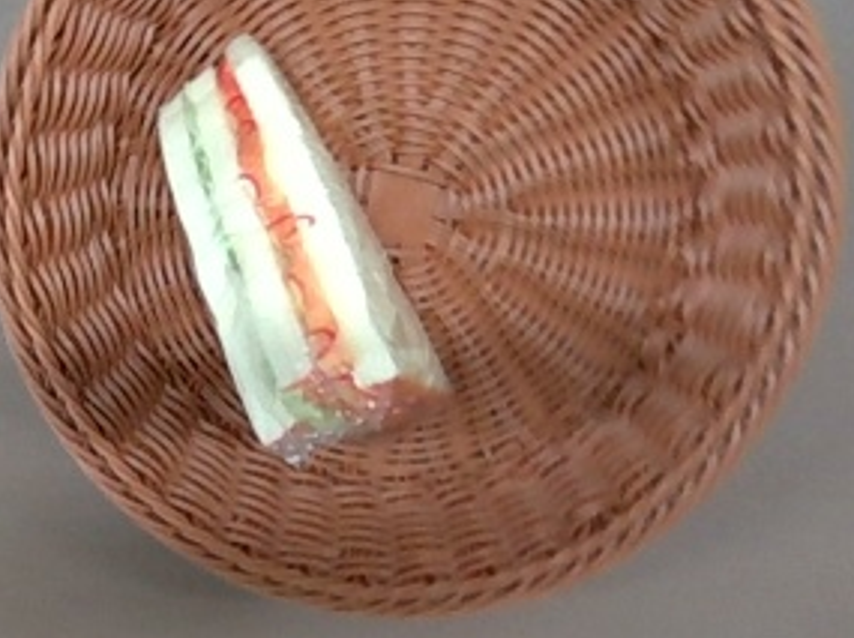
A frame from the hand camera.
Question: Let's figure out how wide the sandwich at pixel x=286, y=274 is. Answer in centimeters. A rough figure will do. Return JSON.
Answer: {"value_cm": 6}

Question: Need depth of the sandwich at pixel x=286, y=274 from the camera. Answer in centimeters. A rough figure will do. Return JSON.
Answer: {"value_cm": 36}

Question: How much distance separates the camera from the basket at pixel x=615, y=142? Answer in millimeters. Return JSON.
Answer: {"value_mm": 423}

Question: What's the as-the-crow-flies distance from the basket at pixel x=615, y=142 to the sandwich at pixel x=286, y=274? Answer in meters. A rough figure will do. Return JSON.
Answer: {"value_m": 0.15}

